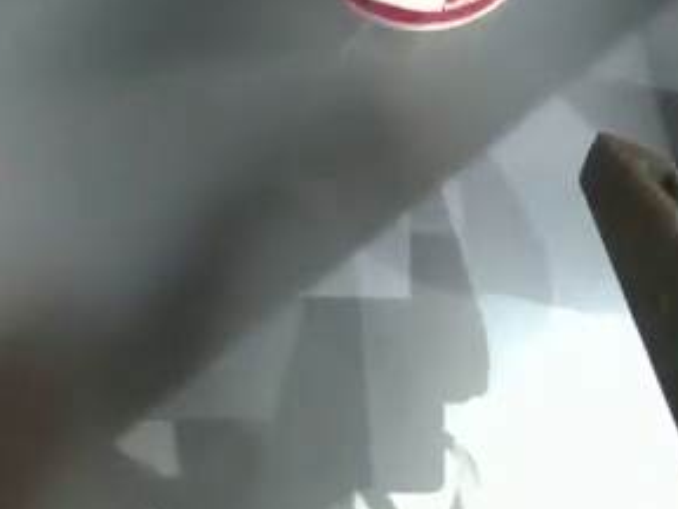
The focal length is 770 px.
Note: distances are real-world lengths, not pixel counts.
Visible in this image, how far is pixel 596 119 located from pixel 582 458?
3.56 inches

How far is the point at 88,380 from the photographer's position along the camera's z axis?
0.200 m

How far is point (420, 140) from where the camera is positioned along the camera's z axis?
217 millimetres

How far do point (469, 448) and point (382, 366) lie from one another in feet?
0.091

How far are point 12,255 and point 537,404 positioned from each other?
0.144 metres

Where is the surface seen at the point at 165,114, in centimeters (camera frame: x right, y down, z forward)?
(-5.1, -4.1, 22.0)

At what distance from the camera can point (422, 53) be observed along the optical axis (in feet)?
0.738

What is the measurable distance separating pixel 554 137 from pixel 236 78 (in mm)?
90

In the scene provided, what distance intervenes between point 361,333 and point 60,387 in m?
0.081

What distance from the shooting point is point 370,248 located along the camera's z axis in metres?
0.209

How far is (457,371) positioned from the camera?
0.201m

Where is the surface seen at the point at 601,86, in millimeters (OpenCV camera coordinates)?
(72, -48, 225)

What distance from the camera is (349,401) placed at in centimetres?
19.8

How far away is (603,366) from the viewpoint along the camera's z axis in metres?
0.202

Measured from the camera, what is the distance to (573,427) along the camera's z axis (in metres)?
0.197

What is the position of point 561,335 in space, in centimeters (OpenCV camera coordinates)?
(5.4, 2.0, 20.4)

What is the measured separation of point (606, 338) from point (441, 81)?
0.265 feet

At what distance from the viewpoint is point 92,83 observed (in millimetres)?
222
